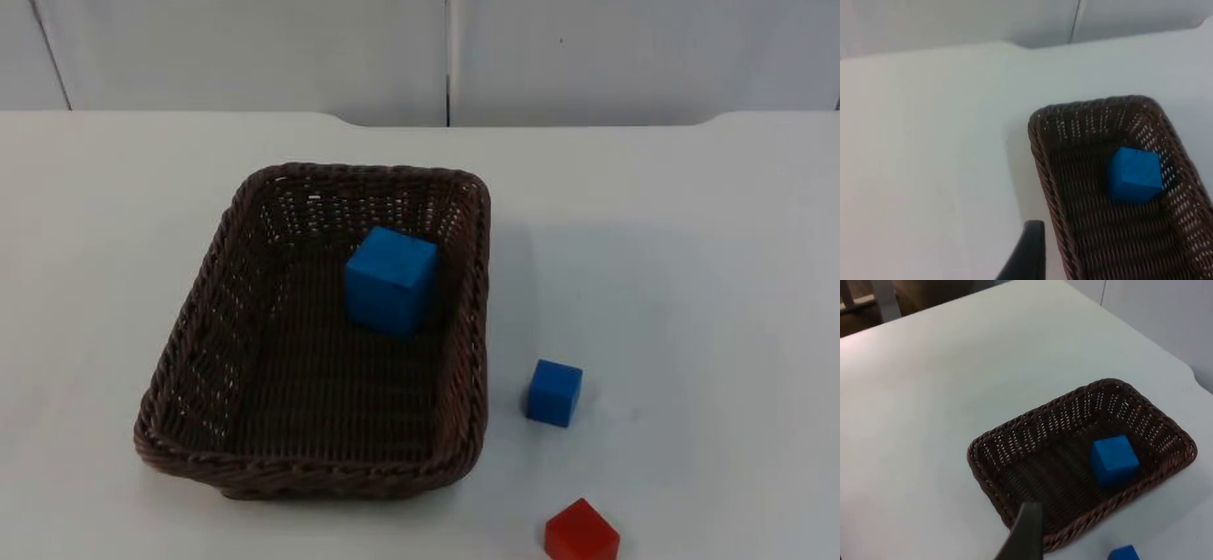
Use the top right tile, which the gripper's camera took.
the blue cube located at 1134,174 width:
7.0 centimeters.
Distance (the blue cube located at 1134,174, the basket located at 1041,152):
11.5 centimeters.
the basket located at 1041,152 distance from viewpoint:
43.4 centimeters.
